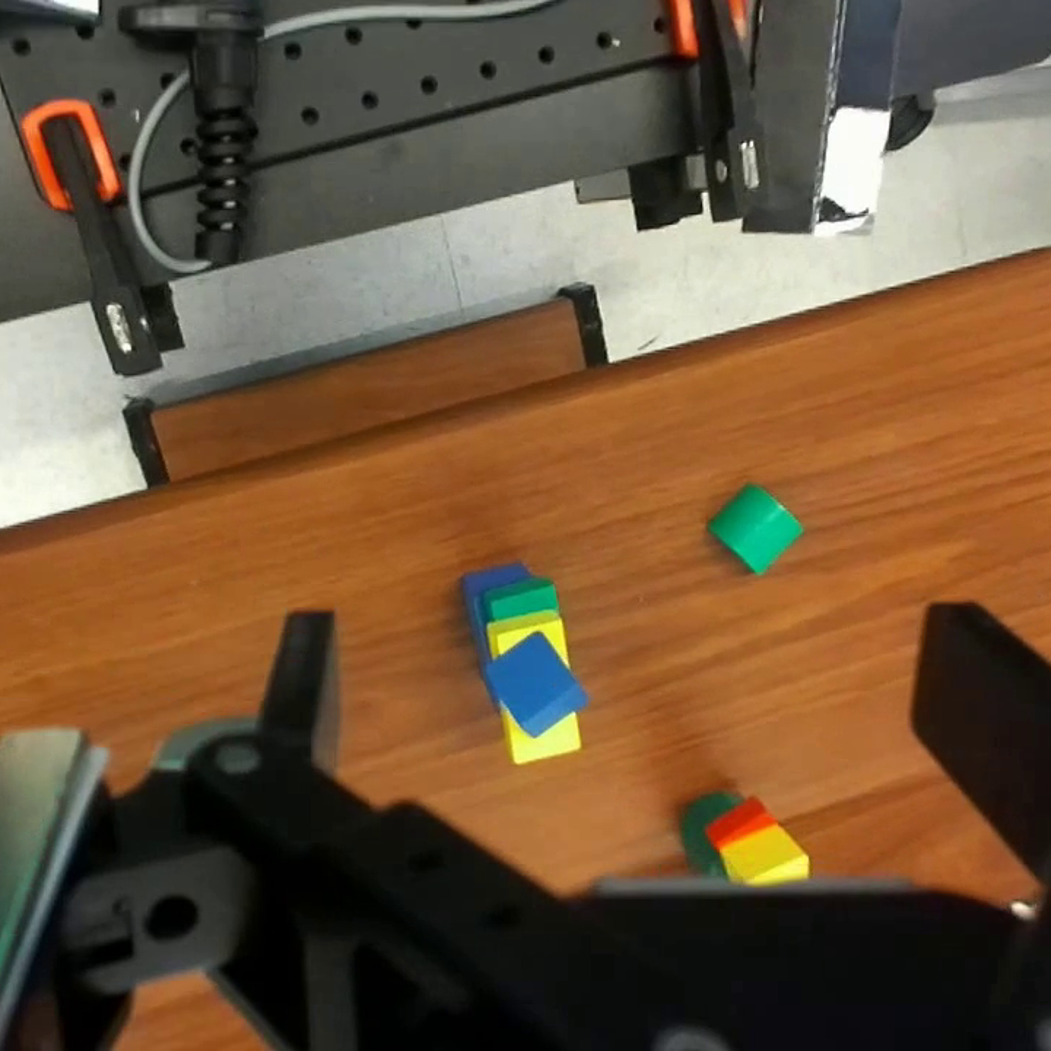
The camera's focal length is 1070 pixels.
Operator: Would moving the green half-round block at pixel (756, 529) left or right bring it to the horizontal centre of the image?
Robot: Left.
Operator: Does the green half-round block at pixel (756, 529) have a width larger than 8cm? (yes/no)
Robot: No.
